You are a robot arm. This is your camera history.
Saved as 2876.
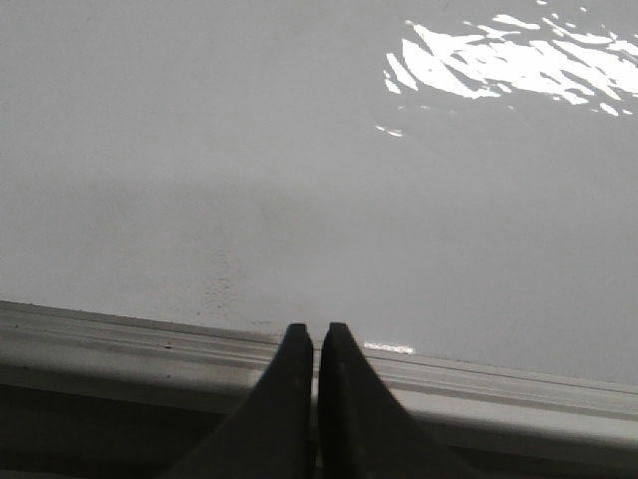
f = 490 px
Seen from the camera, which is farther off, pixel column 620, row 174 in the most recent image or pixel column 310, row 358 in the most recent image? pixel column 620, row 174 in the most recent image
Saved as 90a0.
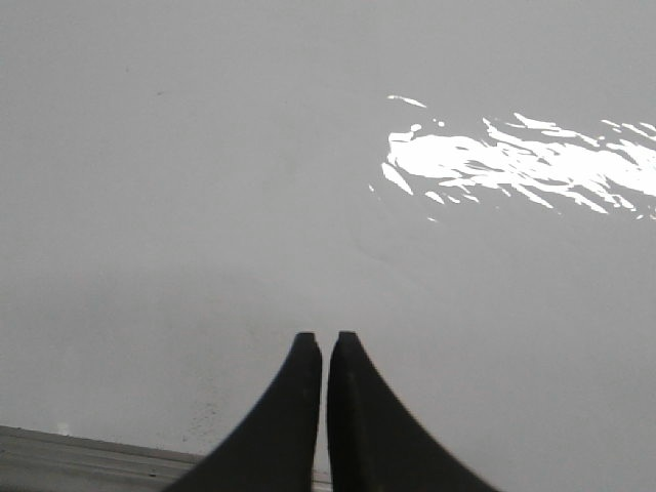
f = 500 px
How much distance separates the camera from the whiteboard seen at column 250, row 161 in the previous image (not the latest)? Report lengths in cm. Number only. 17.4
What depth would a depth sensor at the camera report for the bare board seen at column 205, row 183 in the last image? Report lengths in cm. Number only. 20.3
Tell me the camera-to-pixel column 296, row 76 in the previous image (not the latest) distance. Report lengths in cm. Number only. 17.8
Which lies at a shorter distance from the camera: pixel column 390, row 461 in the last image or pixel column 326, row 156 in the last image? pixel column 390, row 461 in the last image
